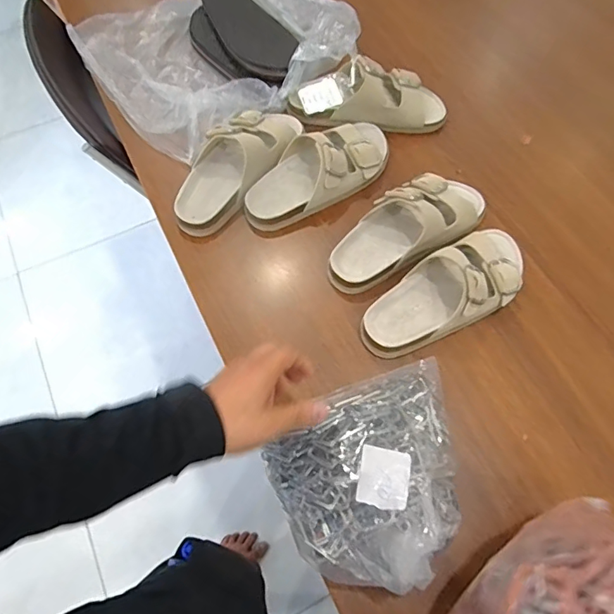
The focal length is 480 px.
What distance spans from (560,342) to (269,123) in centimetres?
50.1

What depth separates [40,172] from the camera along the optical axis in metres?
1.615

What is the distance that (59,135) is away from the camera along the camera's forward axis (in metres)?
1.635

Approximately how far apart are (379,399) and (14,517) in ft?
1.139

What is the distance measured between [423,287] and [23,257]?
137.1cm

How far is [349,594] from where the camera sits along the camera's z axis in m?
0.486

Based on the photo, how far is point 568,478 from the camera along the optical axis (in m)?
0.521

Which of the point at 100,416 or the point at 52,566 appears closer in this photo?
the point at 100,416

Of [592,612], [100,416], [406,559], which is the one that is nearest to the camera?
[592,612]

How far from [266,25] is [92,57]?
0.291 m

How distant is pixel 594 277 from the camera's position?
631 millimetres

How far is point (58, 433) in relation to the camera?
348mm

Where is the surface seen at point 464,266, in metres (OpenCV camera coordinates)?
(0.185, -0.048, 0.557)

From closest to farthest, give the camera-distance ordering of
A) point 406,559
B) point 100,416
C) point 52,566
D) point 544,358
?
point 100,416
point 406,559
point 544,358
point 52,566

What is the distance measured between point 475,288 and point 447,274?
64mm

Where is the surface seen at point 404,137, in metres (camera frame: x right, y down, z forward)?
(0.151, -0.264, 0.733)

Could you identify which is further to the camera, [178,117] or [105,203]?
[105,203]

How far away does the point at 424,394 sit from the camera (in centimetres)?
53.5

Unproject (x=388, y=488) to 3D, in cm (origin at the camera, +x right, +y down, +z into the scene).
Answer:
(8.1, 17.8, 47.2)

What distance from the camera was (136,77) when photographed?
79.6 cm

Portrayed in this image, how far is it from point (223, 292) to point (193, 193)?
151 millimetres

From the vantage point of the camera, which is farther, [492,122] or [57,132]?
[57,132]

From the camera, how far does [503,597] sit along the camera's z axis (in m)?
0.363
